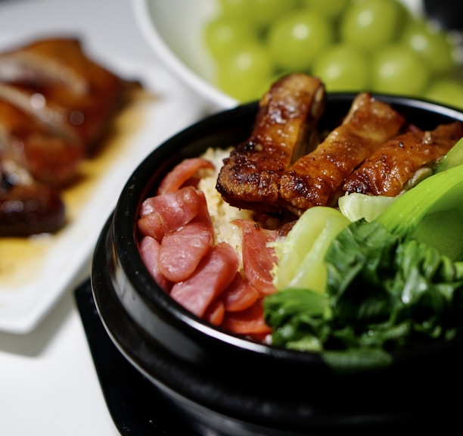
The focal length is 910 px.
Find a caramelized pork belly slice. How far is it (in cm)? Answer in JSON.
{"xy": [272, 143], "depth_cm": 30.3}
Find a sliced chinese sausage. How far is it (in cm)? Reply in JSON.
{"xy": [258, 255], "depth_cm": 27.7}
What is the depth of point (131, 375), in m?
0.295
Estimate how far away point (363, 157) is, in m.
0.298
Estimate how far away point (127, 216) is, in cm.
28.2
